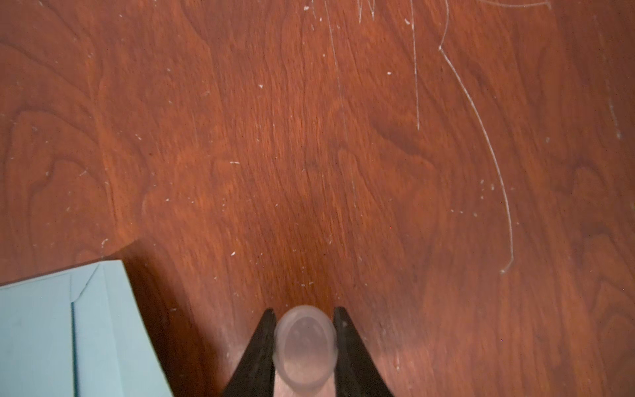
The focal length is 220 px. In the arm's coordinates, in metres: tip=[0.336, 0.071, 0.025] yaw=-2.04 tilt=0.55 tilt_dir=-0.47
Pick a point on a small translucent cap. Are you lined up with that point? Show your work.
Small translucent cap: pixel (305, 353)
Where the gripper would land: (301, 321)
Offset right in the picture ≈ 0.001 m
Offset up in the picture ≈ -0.004 m
Picture right, in the arm's axes = (cos(yaw), sin(yaw)) = (cos(-2.04), sin(-2.04)) = (-0.452, -0.892)
Picture up, in the arm's axes = (-sin(yaw), cos(yaw)) = (0.892, -0.452)
Move = offset right × picture right + offset up × picture up = 0.001 × (-0.452, -0.892) + (-0.004) × (0.892, -0.452) = (-0.004, 0.001) m
Target = tip + move = (0.336, 0.071) + (-0.004, 0.001) = (0.332, 0.072) m
Length of the move = √((-0.004)² + 0.001²) = 0.004 m
Lined up (within 0.02 m)? 0.004 < 0.02, so yes
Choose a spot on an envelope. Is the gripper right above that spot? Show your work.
Envelope: pixel (76, 348)
Where the gripper would land: (301, 321)
Offset right in the picture ≈ -0.109 m
Offset up in the picture ≈ -0.018 m
Picture right, in the arm's axes = (cos(yaw), sin(yaw)) = (cos(-2.04), sin(-2.04)) = (-0.452, -0.892)
Picture up, in the arm's axes = (-sin(yaw), cos(yaw)) = (0.892, -0.452)
Move = offset right × picture right + offset up × picture up = -0.109 × (-0.452, -0.892) + (-0.018) × (0.892, -0.452) = (0.033, 0.105) m
Target = tip + move = (0.336, 0.071) + (0.033, 0.105) = (0.369, 0.176) m
Length of the move = √(0.033² + 0.105²) = 0.110 m
Lined up (within 0.02 m)? 0.110 ≥ 0.02, so no
